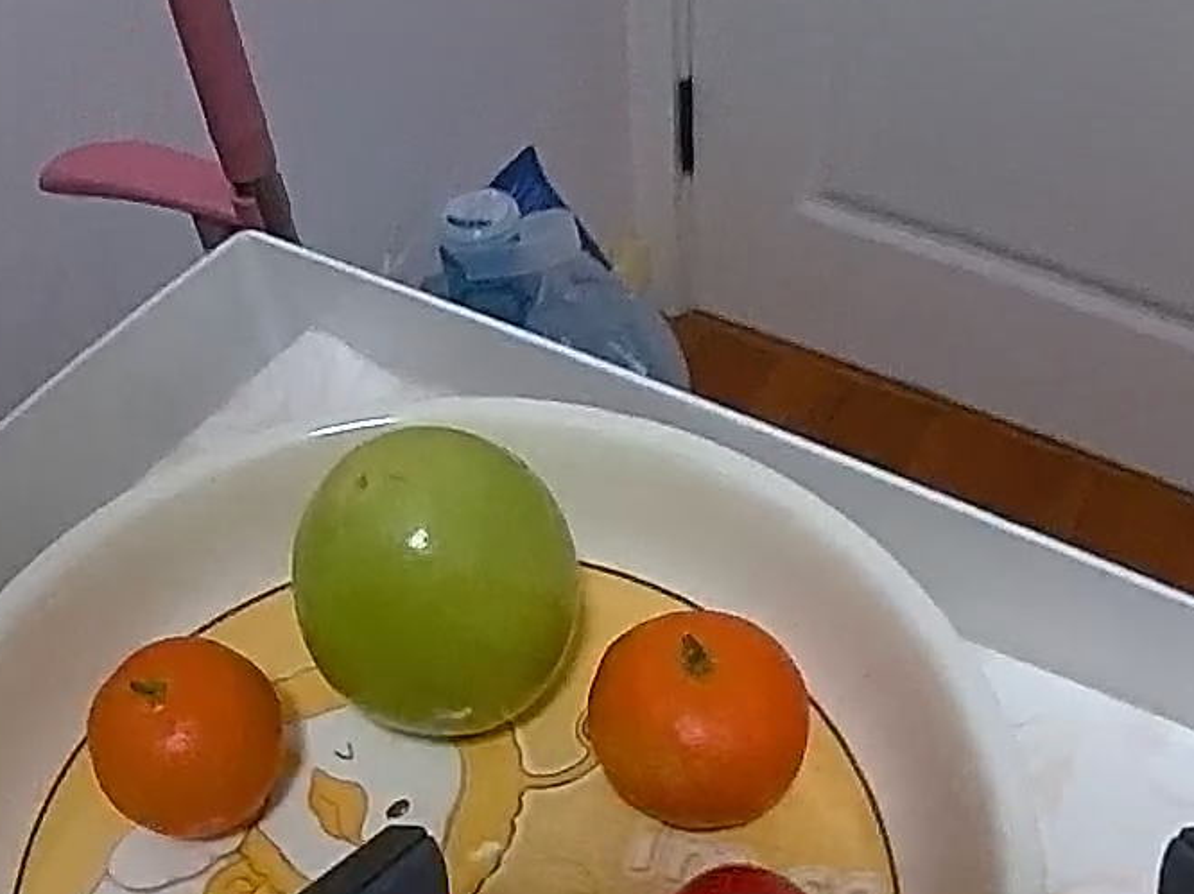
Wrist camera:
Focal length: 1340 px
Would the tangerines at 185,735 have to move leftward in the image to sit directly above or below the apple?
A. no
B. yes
A.
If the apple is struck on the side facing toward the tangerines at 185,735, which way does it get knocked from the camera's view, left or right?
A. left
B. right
B.
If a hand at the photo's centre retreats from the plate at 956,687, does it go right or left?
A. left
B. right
A.
